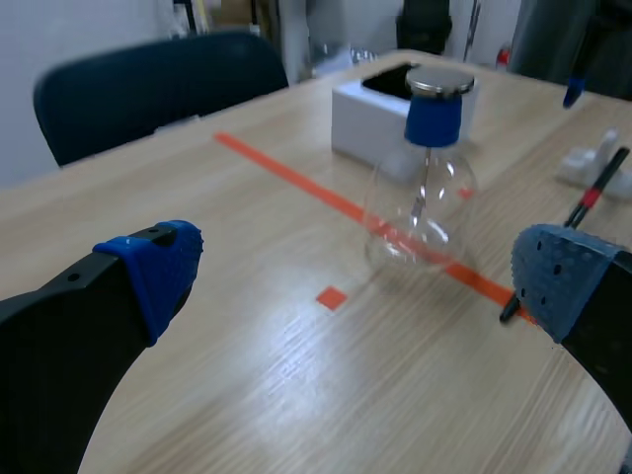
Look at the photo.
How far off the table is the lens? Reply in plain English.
It's 23.9 cm up.
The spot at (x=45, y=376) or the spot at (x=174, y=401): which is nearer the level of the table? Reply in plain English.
The spot at (x=174, y=401) is lower.
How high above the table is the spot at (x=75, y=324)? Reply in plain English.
Its height is 18.3 cm.
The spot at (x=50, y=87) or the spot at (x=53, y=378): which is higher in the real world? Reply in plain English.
It's the spot at (x=53, y=378).
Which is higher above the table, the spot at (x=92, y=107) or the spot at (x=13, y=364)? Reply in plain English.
It's the spot at (x=13, y=364).
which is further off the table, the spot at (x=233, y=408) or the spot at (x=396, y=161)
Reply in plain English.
It's the spot at (x=396, y=161).
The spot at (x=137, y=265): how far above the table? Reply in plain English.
It's 18.0 cm up.
